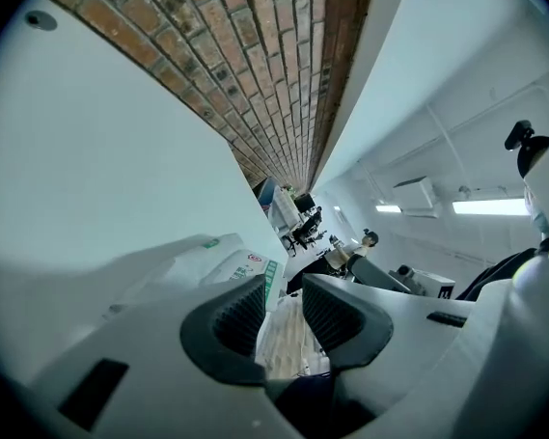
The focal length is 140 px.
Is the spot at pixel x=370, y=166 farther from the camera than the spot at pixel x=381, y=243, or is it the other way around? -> spot at pixel x=381, y=243
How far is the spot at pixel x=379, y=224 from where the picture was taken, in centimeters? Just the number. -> 413
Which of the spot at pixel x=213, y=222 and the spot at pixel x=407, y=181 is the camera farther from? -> spot at pixel x=407, y=181
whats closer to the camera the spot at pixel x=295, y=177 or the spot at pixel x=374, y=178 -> spot at pixel x=295, y=177
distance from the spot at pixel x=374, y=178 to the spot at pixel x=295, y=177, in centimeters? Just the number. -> 286
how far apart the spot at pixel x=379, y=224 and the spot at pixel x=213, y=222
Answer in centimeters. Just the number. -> 526
